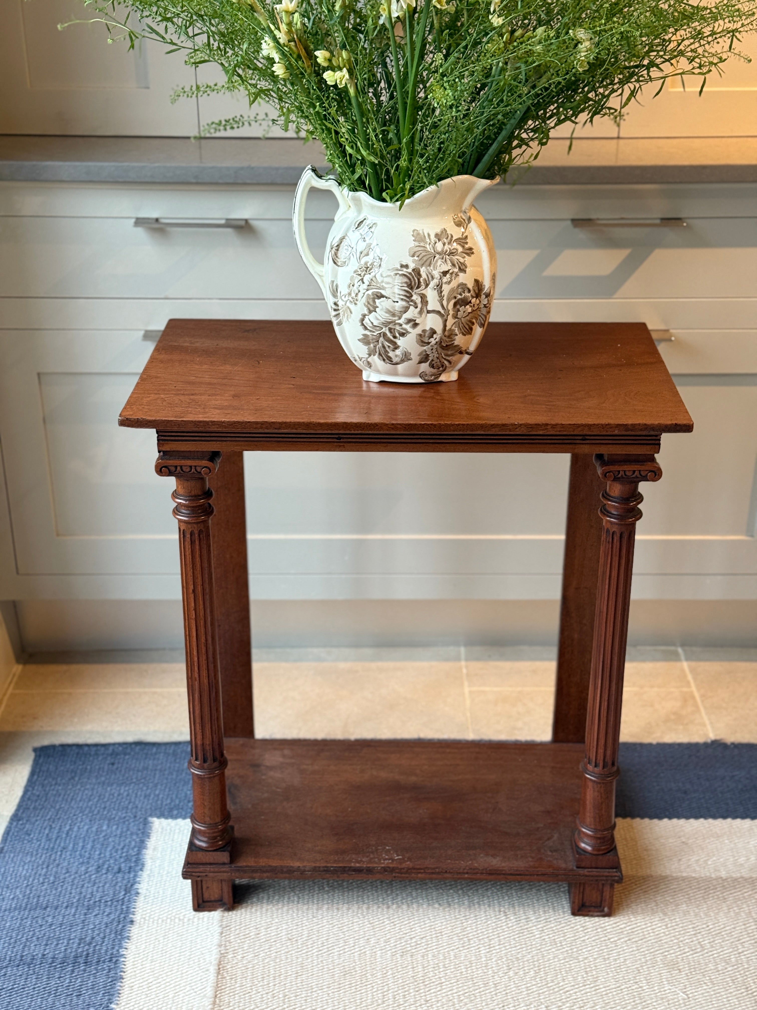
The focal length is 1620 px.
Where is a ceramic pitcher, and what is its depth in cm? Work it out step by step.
Position in the image: (405, 277)
Edge pixels: (310, 166), (449, 380)
Apparent span = √((449 − 310)² + (380 − 166)²) = 255 px
Real span ≈ 29.4 cm
Distance = focal length × real span ÷ apparent span = 1620 × 29.4 ÷ 255 = 186.8 cm
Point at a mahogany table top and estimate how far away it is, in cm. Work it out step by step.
Position in the image: (353, 412)
Edge pixels: (135, 388), (676, 392)
Apparent span = √((676 − 135)² + (392 − 388)²) = 541 px
Real span ≈ 64.0 cm
Distance = focal length × real span ÷ apparent span = 1620 × 64.0 ÷ 541 = 191.6 cm
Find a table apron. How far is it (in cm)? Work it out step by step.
Position in the image: (400, 442)
Edge pixels: (158, 442), (658, 446)
Apparent span = √((658 − 158)² + (446 − 442)²) = 500 px
Real span ≈ 57.7 cm
Distance = focal length × real span ÷ apparent span = 1620 × 57.7 ÷ 500 = 186.9 cm
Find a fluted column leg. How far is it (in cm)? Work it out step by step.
Position in the image: (608, 670)
Edge pixels: (587, 912), (624, 460)
Apparent span = √((624 − 587)² + (912 − 460)²) = 454 px
Real span ≈ 56.1 cm
Distance = focal length × real span ÷ apparent span = 1620 × 56.1 ÷ 454 = 200.2 cm
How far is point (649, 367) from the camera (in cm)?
199.9
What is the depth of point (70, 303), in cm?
241.4
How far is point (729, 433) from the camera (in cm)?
251.8
